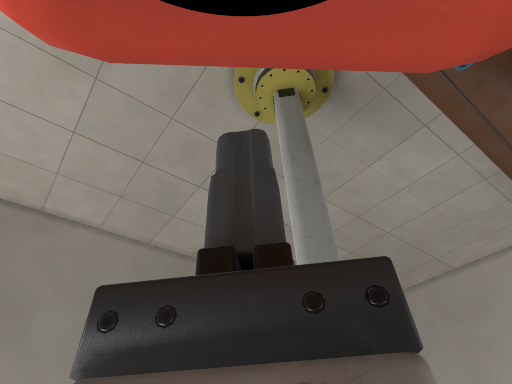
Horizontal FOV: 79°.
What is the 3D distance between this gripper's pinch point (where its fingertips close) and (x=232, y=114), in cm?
118.3

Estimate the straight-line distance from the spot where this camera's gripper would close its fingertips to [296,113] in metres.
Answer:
0.88

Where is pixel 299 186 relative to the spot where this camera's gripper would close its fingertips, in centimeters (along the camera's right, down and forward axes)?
(11.2, 0.5, 64.3)

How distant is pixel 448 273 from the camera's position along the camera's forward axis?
2.46m

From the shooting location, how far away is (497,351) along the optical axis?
204.2 cm

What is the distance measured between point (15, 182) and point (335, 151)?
5.058 feet

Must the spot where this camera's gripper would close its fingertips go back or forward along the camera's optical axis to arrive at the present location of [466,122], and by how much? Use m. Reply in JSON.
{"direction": "forward", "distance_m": 0.294}

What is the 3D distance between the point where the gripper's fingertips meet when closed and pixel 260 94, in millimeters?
1007

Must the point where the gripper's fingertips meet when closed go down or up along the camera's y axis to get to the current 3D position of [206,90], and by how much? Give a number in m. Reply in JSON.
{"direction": "up", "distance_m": 0.367}

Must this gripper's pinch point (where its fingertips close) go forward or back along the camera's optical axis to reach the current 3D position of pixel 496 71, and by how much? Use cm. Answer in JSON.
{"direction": "forward", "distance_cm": 23.8}

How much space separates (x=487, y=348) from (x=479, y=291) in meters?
0.37

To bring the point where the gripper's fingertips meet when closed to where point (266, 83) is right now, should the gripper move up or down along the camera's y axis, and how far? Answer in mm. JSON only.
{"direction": "up", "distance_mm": 348}

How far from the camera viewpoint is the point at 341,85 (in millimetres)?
1193

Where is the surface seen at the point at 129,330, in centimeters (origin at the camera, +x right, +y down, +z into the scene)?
(-2.7, 2.9, 6.6)

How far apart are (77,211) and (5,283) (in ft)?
1.48

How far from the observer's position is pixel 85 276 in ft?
5.36

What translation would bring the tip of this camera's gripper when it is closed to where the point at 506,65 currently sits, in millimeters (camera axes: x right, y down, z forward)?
(296, -128, 233)

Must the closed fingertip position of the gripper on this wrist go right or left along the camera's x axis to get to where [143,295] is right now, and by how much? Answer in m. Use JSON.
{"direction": "left", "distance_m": 0.021}

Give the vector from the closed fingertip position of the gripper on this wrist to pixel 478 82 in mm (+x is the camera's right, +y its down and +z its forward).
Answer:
(274, -114, 248)

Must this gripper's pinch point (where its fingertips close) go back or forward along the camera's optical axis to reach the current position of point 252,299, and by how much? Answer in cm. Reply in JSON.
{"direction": "back", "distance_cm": 6.2}
